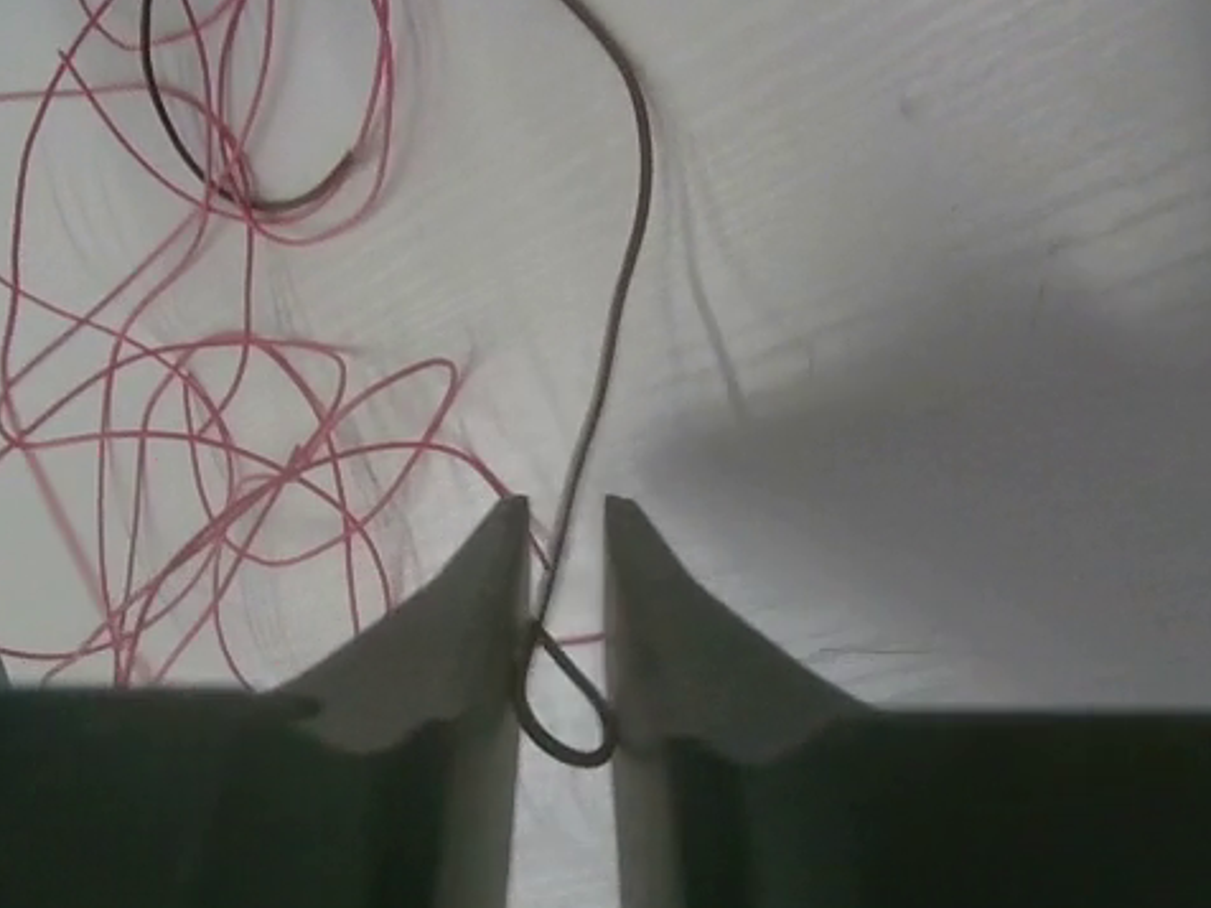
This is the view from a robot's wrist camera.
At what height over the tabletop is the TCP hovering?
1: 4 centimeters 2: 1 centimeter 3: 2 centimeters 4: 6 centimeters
3
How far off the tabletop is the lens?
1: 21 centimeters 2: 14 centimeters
2
